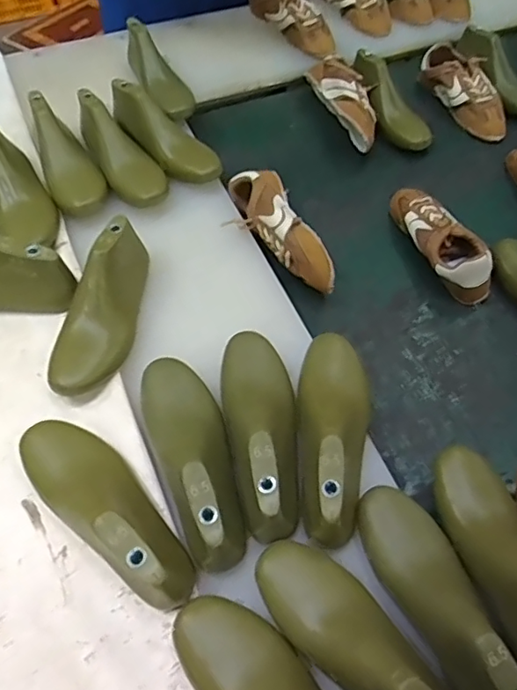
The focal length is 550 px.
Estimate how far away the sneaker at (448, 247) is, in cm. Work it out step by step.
Opposite edges: (400, 189), (486, 298)
True size across the line of sight ~ 20.7 cm
Size in pixels = sqrt((486 - 400)**2 + (298 - 189)**2) = 139 px
Depth = focal length * true size / size in pixels = 550 * 20.7 / 139 = 81.9 cm
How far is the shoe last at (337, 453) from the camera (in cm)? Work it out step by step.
Opposite edges: (333, 333), (333, 548)
True size across the line of sight ~ 22.4 cm
Size in pixels = 548 - 333 = 215 px
Depth = focal length * true size / size in pixels = 550 * 22.4 / 215 = 57.3 cm
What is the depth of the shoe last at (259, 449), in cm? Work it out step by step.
Opposite edges: (243, 331), (285, 538)
True size across the line of sight ~ 22.1 cm
Size in pixels = sqrt((285 - 243)**2 + (538 - 331)**2) = 211 px
Depth = focal length * true size / size in pixels = 550 * 22.1 / 211 = 57.6 cm
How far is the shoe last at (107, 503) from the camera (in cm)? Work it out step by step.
Opposite edges: (30, 426), (193, 590)
True size across the line of sight ~ 22.3 cm
Size in pixels = sqrt((193 - 30)**2 + (590 - 426)**2) = 231 px
Depth = focal length * true size / size in pixels = 550 * 22.3 / 231 = 53.1 cm
